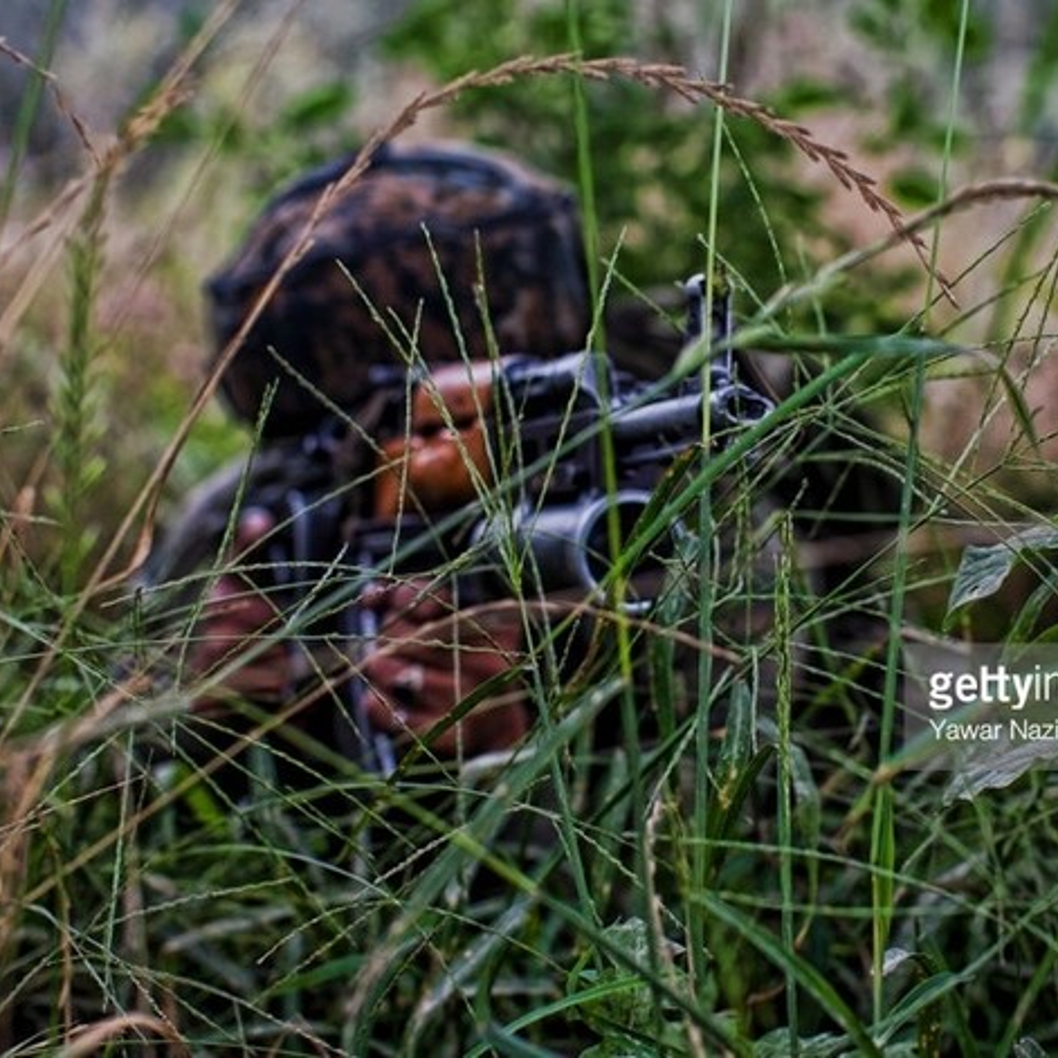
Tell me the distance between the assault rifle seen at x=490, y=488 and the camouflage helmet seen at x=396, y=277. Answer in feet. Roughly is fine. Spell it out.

two feet

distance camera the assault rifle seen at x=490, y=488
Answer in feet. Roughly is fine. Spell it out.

five feet

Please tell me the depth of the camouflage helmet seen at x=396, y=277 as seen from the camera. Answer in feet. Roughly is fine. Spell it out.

seven feet

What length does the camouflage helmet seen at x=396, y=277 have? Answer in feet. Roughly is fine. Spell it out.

one foot

